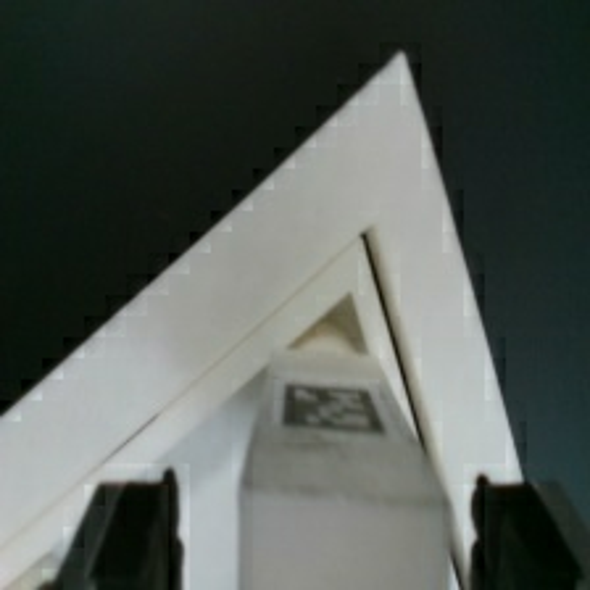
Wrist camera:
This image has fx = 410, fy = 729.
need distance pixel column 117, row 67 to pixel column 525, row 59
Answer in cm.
13.9 cm
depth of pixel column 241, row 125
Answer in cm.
14.5 cm
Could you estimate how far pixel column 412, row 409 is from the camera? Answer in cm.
12.7 cm
